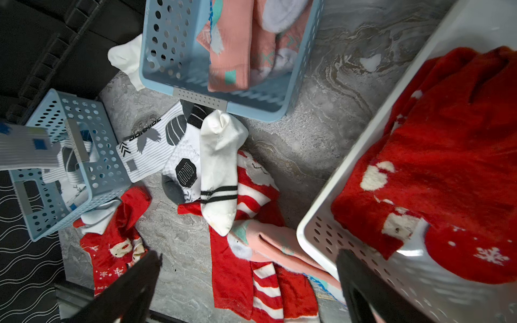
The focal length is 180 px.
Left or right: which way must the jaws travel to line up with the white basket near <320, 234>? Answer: right
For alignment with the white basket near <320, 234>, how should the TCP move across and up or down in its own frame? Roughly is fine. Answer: right 3 inches, then down 3 inches
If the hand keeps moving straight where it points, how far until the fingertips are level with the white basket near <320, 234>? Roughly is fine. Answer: 3 inches
